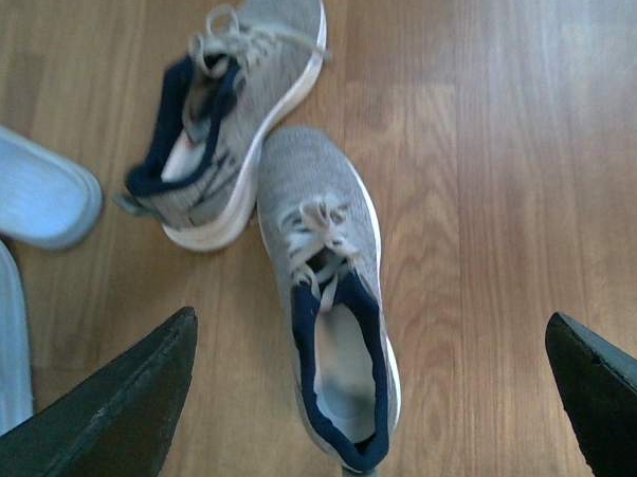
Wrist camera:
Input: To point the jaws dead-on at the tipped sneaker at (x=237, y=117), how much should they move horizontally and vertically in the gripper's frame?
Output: left 90 millimeters, down 23 millimeters
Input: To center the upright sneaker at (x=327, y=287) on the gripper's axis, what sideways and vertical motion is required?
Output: left 15 millimeters, down 98 millimeters
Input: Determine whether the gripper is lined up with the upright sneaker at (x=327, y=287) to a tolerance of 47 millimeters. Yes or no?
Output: no
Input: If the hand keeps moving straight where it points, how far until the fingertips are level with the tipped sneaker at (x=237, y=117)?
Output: around 263 millimeters
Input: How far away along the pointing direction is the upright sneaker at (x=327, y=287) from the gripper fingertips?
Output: around 140 millimeters
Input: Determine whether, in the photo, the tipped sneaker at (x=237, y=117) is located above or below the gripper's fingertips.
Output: above
